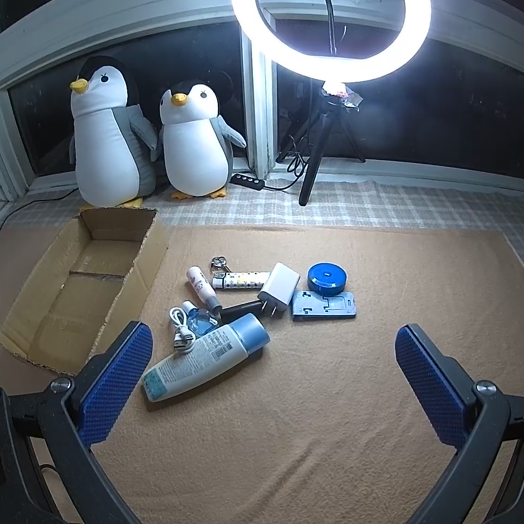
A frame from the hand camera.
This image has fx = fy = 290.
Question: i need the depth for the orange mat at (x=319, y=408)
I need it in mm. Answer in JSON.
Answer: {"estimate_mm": 251}

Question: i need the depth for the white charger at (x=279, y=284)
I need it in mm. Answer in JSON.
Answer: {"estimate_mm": 337}

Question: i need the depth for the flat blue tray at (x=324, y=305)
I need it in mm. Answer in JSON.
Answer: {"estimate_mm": 338}

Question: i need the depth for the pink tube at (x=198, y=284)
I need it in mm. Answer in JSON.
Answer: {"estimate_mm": 349}

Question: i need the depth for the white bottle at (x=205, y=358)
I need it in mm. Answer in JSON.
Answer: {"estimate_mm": 267}

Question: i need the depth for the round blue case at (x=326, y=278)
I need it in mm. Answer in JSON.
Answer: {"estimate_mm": 356}

